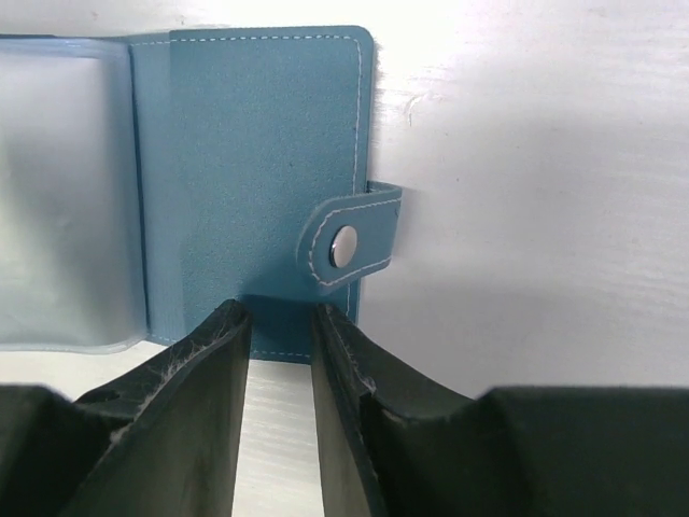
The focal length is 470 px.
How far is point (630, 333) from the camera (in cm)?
13.5
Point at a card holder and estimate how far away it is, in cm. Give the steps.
Position in the image: (155, 153)
Edge pixels: (132, 37), (136, 340)
Apparent size = √((136 − 132)² + (340 − 37)²) = 303 px
True size ≈ 10.4 cm
Distance from the camera = focal length × true size / apparent size = 470 × 10.4 / 303 = 16.1 cm
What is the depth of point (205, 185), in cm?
15.2
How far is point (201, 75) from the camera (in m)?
0.144
